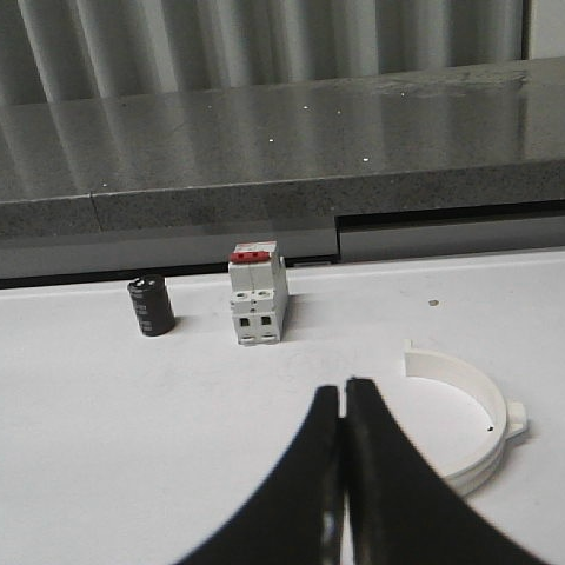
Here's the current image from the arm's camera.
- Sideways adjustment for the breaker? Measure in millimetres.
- Centering the tool tip on the breaker calls for a sideways translation of 72 millimetres to the left.
